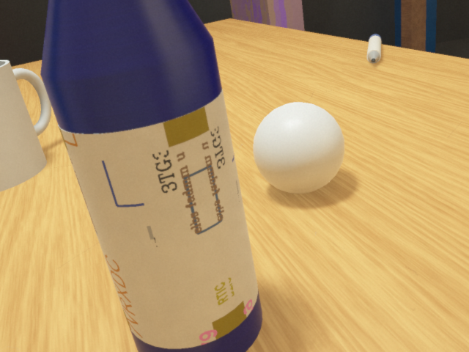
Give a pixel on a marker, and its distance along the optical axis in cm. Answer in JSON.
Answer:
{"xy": [374, 48], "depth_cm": 54.2}

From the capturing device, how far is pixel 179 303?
6.35 inches

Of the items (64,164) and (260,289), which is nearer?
(260,289)

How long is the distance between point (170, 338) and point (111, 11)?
11.5cm

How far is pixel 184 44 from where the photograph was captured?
0.13 m

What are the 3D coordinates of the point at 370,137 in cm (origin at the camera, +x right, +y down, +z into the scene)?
(10.5, -3.0, 35.3)

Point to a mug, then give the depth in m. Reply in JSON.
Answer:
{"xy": [19, 127], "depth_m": 0.381}

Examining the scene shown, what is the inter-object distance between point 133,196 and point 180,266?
30 millimetres

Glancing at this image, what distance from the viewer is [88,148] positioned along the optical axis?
0.14 metres

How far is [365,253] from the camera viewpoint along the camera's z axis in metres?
0.23

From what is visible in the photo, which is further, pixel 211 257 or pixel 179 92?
pixel 211 257

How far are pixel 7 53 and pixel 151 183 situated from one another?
3.77m

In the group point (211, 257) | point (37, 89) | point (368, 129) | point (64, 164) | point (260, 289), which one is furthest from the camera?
point (37, 89)

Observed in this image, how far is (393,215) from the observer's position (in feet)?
0.83

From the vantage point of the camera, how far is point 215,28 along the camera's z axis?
3.385 ft

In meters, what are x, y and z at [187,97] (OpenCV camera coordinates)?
(-0.014, -0.024, 0.136)

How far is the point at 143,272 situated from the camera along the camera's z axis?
0.513 ft

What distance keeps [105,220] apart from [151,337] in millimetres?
52

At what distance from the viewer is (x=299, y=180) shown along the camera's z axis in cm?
26.6
